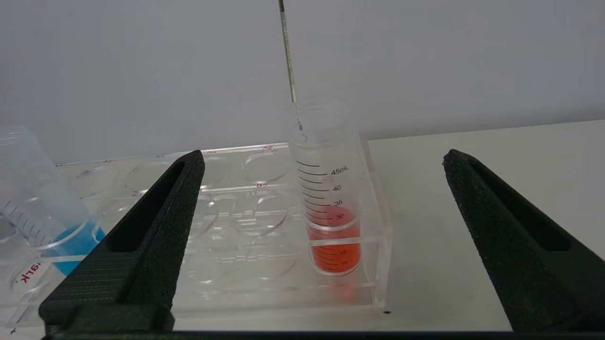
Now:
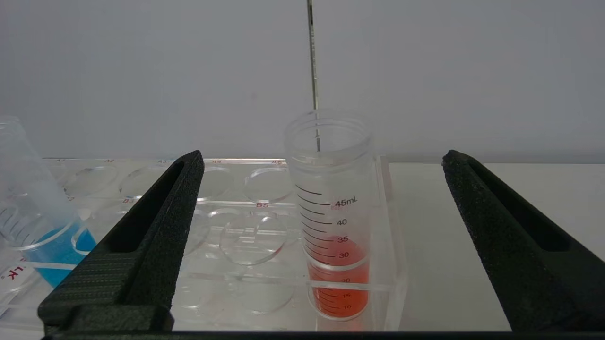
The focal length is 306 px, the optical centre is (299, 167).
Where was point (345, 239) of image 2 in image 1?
[340, 202]
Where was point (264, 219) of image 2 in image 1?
[261, 200]
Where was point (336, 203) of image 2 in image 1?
[332, 172]
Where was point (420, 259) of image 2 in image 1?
[404, 219]
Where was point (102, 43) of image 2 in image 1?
[80, 45]
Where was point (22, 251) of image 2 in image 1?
[41, 250]
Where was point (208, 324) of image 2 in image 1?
[223, 297]
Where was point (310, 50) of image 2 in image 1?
[286, 36]
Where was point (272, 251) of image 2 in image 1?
[273, 226]
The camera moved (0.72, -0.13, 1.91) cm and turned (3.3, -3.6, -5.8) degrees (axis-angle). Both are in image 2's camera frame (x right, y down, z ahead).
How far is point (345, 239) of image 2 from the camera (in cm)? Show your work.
In image 1: (340, 202)
Lens distortion: small
With the camera's turn undone = (340, 202) rotated by (-3.3, 3.6, 5.8) degrees = (355, 225)
Parallax in y = 225 − 239 = -14 px
Pixels from centre = 225 − 167 = 58 px
Depth = (focal length × move down − pixels from centre × move ahead) ÷ parallax = (306 × (-0.13) − 58 × 1.91) ÷ (-14) = (-39.78 − 110.78) ÷ (-14) = -150.56 ÷ (-14) = 10.8 cm
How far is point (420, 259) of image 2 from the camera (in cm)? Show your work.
In image 1: (404, 219)
Lens distortion: small
With the camera's turn undone = (404, 219) rotated by (-3.3, 3.6, 5.8) degrees = (420, 251)
Parallax in y = 251 − 259 = -8 px, too small to triangulate
Estimated depth ≈ 21.6 cm
